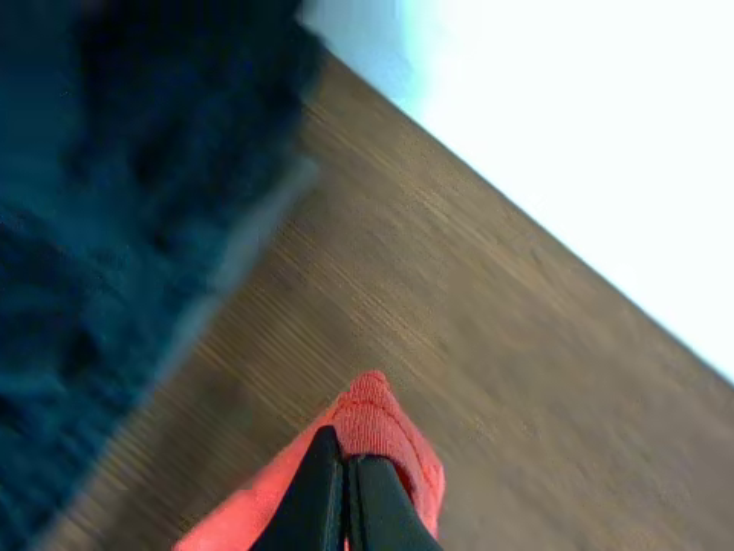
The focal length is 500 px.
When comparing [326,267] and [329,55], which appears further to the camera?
[329,55]

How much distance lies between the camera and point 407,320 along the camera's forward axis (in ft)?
0.748

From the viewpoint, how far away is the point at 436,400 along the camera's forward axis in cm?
22.4

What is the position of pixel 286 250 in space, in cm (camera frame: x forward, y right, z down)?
(22.3, -3.6, -1.1)

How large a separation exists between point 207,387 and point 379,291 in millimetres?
86

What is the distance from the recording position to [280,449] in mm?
206

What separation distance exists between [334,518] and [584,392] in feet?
0.679

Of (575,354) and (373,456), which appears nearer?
(373,456)

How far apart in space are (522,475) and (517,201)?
0.130 metres

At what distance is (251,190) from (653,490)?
0.764 ft

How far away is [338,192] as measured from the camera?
0.233m

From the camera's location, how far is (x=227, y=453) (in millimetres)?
201

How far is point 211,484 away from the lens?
0.198 metres

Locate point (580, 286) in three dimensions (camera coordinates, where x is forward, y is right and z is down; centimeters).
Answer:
(24.9, 10.6, 0.6)

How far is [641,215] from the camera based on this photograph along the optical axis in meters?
0.226

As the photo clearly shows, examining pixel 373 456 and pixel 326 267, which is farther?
pixel 326 267

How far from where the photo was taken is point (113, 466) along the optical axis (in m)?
0.192

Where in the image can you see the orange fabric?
(383, 432)
